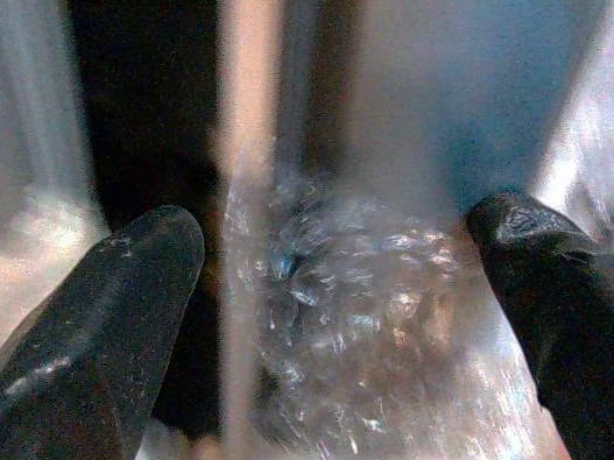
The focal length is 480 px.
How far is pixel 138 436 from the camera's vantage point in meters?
0.073

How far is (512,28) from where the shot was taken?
0.292ft

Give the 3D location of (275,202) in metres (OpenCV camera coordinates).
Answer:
(-0.007, -0.006, 0.104)

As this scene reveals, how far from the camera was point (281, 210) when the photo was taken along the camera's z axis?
0.104 m

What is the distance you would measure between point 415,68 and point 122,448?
83 millimetres

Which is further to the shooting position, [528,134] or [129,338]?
[528,134]

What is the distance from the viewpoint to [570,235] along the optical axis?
3.21 inches

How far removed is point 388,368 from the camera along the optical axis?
0.127m

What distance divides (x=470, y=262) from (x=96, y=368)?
8.1cm

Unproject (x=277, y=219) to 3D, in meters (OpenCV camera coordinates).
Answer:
(-0.006, -0.002, 0.104)

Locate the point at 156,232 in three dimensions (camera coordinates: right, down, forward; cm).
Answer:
(-2.6, 0.0, 8.4)

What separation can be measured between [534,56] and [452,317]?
0.065 metres

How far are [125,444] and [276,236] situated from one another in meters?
0.051

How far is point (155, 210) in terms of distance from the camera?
0.095 meters

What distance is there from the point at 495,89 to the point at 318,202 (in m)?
0.044

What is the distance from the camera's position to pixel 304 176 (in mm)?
101

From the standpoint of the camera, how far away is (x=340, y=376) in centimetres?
11.6

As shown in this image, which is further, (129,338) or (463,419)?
(463,419)

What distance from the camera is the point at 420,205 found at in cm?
10.4

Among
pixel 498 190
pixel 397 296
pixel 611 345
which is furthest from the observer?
pixel 397 296

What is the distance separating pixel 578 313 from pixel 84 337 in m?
0.068

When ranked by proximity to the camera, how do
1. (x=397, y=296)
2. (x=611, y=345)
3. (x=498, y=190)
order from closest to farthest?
(x=611, y=345) → (x=498, y=190) → (x=397, y=296)

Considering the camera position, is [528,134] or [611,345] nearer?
[611,345]
